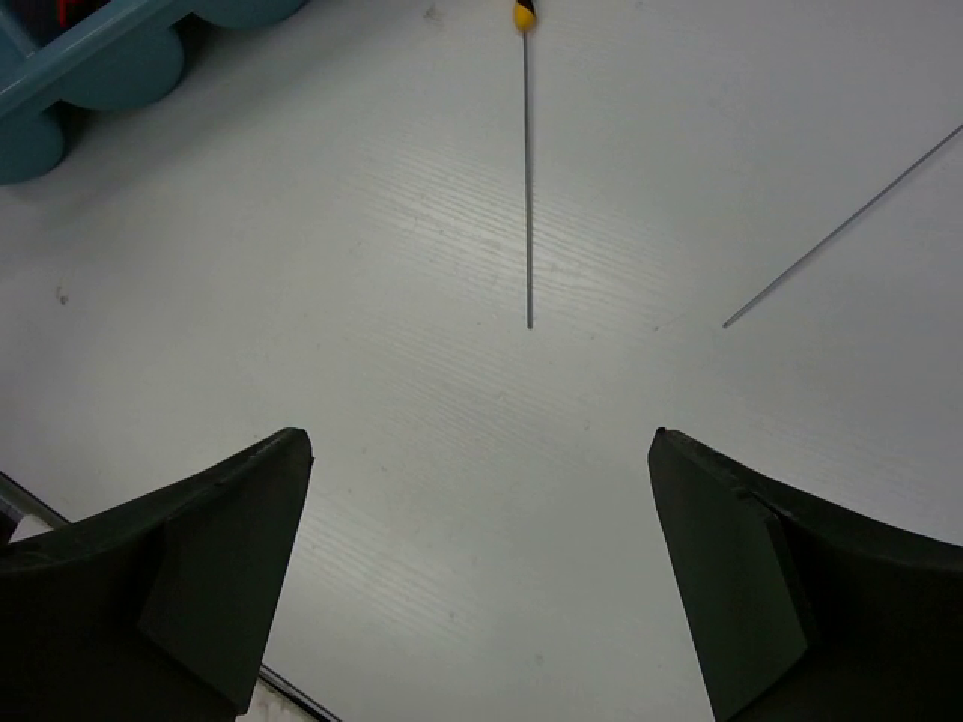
### How far does the hand need to go straight ahead to be even with the screwdriver at <527, 26> (centimetres)?
Along the tool axis, the screwdriver at <527, 26> sits beyond the tool tip by 33.4 cm.

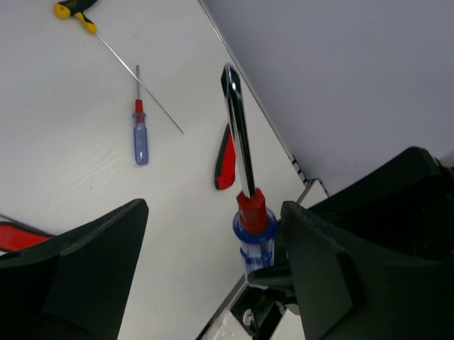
### How far does the hand need to go straight ahead to be even with the red utility knife at <224, 170> (centimetres)?
Along the tool axis, the red utility knife at <224, 170> sits beyond the tool tip by 24.2 cm.

